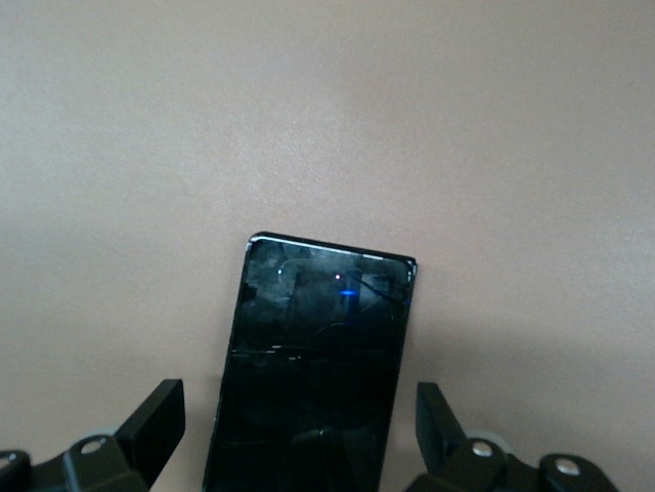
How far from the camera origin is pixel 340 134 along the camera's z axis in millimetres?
177

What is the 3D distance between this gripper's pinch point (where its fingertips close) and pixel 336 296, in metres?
0.042

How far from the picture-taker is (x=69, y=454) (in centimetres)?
10.3

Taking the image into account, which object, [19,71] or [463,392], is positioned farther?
[19,71]

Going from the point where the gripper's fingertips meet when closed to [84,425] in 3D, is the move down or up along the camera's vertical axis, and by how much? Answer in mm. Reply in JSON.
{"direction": "down", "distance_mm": 22}

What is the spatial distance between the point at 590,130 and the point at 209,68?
172 millimetres

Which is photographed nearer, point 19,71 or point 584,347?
point 584,347

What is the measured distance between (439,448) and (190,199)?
5.58 inches

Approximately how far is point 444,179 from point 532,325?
0.073m

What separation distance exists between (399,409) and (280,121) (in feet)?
0.452

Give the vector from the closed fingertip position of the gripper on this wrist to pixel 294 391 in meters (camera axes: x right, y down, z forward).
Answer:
(-0.004, 0.000, 0.001)

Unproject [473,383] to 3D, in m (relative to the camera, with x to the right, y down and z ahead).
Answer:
(0.061, 0.058, 0.169)

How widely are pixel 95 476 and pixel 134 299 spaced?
0.097m

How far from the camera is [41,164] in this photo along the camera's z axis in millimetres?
187

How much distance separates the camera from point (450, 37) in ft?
0.576

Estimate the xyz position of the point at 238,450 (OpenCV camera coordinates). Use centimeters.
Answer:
(-3.8, 8.5, 16.6)

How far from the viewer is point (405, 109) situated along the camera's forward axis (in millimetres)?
176

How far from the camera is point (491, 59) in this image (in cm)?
17.4

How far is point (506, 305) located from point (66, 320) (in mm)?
199

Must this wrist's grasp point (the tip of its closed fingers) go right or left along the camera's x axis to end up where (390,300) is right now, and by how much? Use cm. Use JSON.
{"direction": "right", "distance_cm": 3.6}

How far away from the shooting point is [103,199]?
0.604 feet

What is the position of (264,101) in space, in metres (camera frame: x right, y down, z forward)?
(-0.030, -0.067, 0.181)

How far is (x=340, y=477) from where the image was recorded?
0.536 ft

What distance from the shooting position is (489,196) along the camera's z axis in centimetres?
17.2
